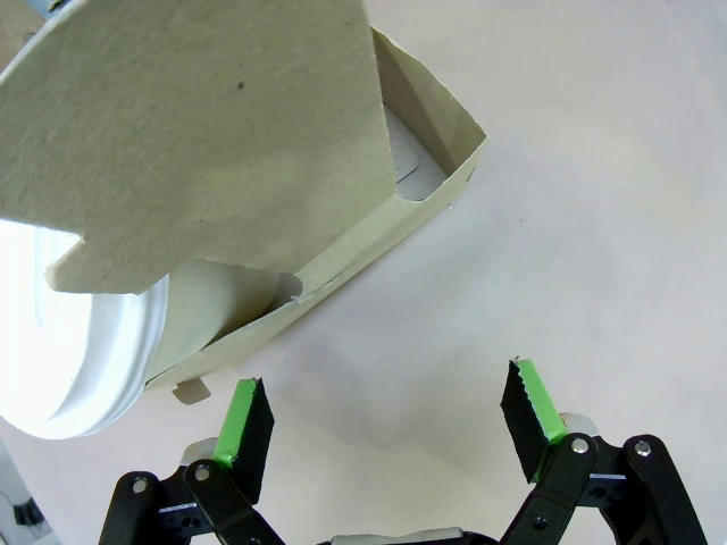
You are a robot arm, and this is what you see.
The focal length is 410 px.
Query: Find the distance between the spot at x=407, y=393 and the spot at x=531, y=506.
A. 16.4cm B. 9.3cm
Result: A. 16.4cm
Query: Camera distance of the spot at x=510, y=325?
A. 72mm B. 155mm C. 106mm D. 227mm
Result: D. 227mm
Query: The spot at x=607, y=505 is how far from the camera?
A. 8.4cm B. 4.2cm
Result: A. 8.4cm
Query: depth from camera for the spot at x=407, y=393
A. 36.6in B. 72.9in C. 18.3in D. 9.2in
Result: D. 9.2in
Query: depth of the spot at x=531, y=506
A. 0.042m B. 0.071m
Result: B. 0.071m
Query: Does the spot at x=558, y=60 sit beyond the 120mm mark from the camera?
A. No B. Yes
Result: B. Yes
